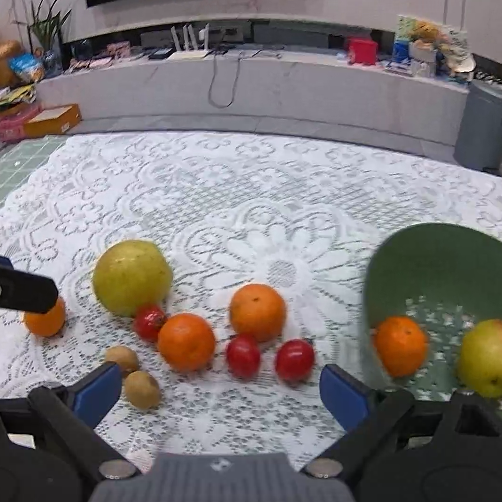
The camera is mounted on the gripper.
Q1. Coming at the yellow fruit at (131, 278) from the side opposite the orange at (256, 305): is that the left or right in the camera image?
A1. left

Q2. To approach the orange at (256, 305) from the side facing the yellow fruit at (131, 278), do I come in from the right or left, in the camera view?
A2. left

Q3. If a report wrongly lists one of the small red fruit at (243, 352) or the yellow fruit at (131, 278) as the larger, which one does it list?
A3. the small red fruit

